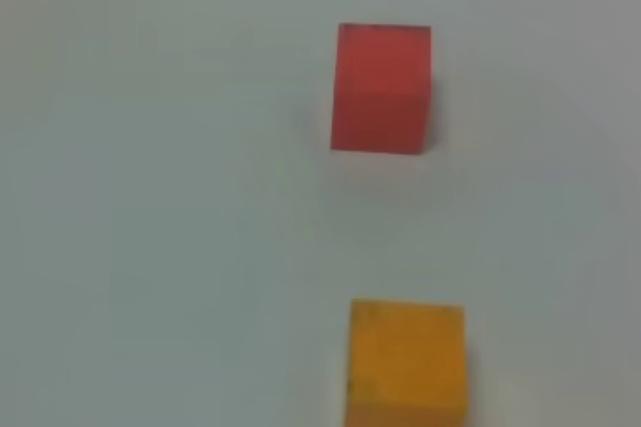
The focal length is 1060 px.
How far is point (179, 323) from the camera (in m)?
0.411
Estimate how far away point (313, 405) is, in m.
0.389
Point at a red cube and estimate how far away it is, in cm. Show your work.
Location: (379, 85)
Opposite edges: (379, 151), (386, 25)
Size in the image = sqrt((386 - 379)^2 + (151 - 25)^2) = 126 px
True size: about 5.4 cm
Depth = focal length * true size / size in the image = 1060 * 5.4 / 126 = 45.4 cm
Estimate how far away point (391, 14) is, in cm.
52.5
